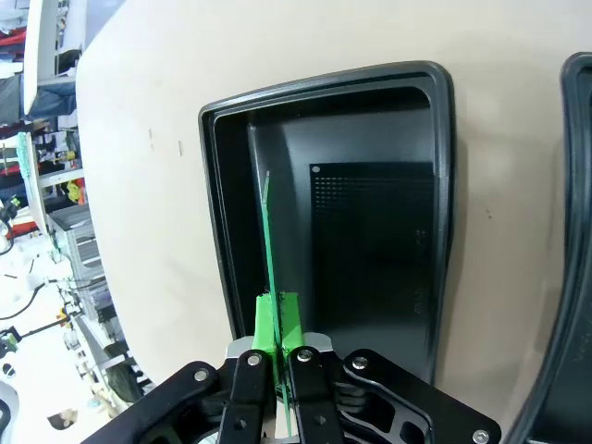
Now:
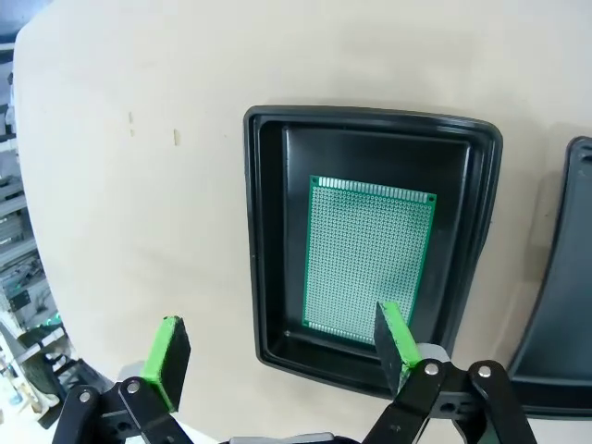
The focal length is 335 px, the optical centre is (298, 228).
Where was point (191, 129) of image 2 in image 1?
[189, 139]
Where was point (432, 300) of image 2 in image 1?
[421, 324]
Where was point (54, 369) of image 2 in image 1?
[137, 381]
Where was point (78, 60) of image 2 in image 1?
[115, 86]
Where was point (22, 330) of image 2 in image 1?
[111, 341]
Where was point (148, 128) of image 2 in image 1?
[162, 141]
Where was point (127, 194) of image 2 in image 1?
[153, 205]
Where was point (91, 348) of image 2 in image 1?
[142, 354]
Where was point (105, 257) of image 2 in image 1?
[144, 266]
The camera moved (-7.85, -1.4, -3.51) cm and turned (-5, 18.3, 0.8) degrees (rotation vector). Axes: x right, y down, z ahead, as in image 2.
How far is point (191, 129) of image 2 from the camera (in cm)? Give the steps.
Match in image 1: (189, 139)
Lens distortion: too large to triangulate
Estimated depth ~ 23.6 cm
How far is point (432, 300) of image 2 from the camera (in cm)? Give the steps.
Match in image 1: (421, 324)
Lens distortion: too large to triangulate
Estimated depth ~ 20.5 cm
